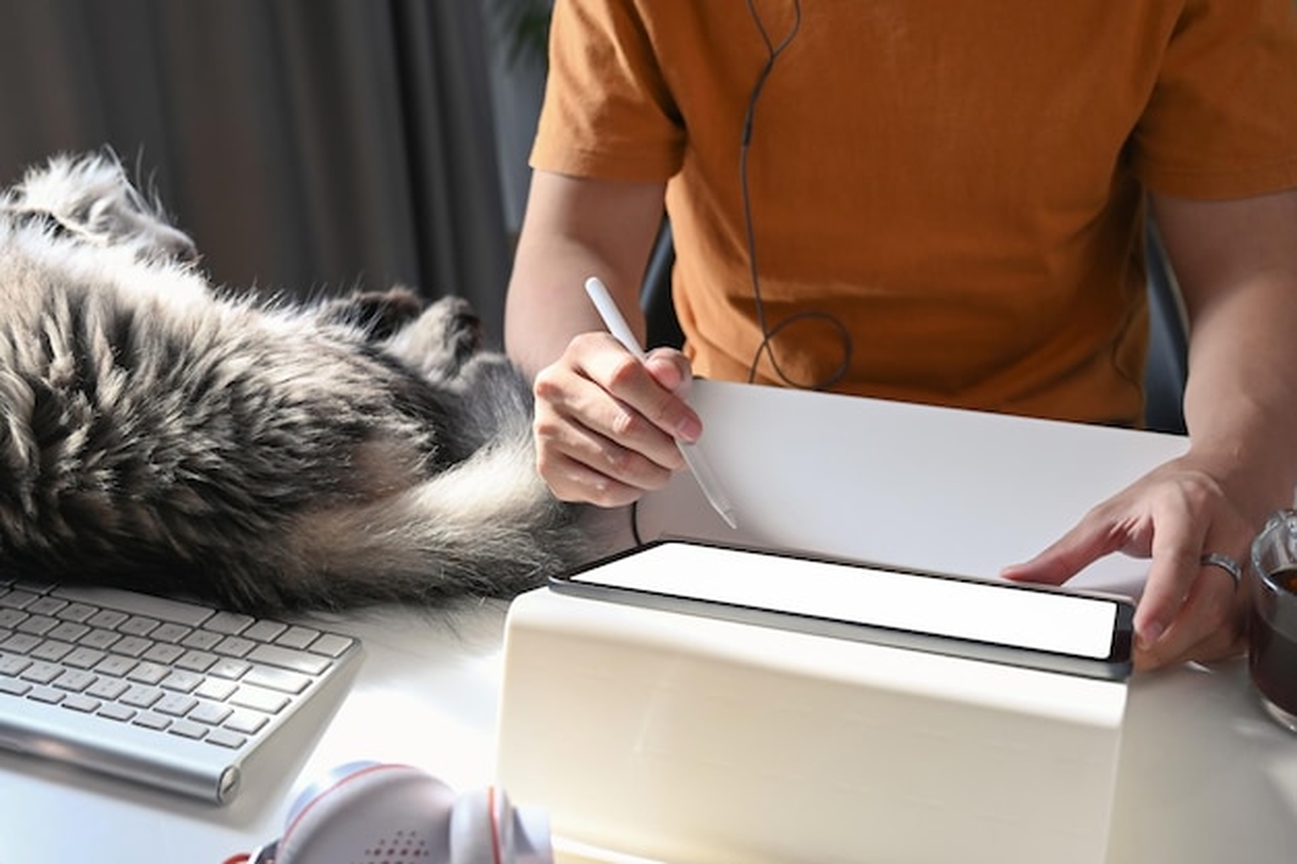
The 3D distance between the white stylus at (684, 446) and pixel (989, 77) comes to 0.309 m.
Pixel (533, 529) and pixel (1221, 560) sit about 0.287 m from each other.
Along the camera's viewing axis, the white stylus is 0.854 m out.
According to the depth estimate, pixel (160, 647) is 0.796 m from the camera.
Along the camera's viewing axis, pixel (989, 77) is 1.029 m out.
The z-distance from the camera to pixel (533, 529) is 0.842 m.
